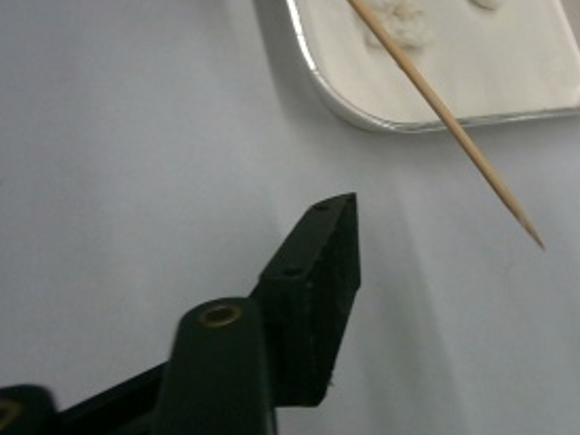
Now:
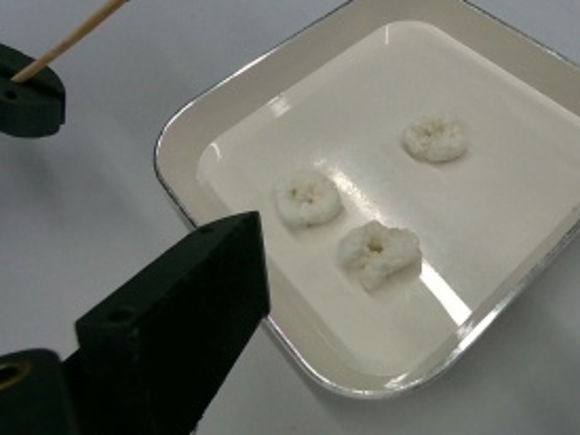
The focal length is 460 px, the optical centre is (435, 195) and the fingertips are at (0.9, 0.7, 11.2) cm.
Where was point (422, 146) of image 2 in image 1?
out of view
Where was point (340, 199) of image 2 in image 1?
out of view
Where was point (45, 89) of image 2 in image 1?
out of view
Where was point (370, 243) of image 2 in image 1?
[396, 7]
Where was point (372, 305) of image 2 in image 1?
[364, 57]
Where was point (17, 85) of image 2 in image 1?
out of view
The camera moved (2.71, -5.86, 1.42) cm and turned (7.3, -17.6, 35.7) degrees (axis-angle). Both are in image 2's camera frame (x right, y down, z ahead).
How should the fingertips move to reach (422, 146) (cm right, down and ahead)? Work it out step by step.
Same point in image 1: out of view, so can't triangulate
Depth by eye ≈ 18.3 cm
Right of the camera = (x − centre x) × depth ÷ focal length = (422 − 435) × 18.3 ÷ 460 = -0.5 cm
Down from the camera = (y − centre y) × depth ÷ focal length = (146 − 195) × 18.3 ÷ 460 = -1.9 cm
Offset = (right, down, depth) − fingertips = (-0.5, -1.9, 18.3) − (0.9, 0.7, 11.2) = (-1.4, -2.6, 7.1) cm
Between the fingers? no
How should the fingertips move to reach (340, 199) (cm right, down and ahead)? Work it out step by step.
Same point in image 1: out of view, so can't triangulate
Depth by eye ≈ 17.4 cm
Right of the camera = (x − centre x) × depth ÷ focal length = (340 − 435) × 17.4 ÷ 460 = -3.6 cm
Down from the camera = (y − centre y) × depth ÷ focal length = (199 − 195) × 17.4 ÷ 460 = 0.2 cm
Offset = (right, down, depth) − fingertips = (-3.6, 0.2, 17.4) − (0.9, 0.7, 11.2) = (-4.5, -0.5, 6.2) cm
Between the fingers? no
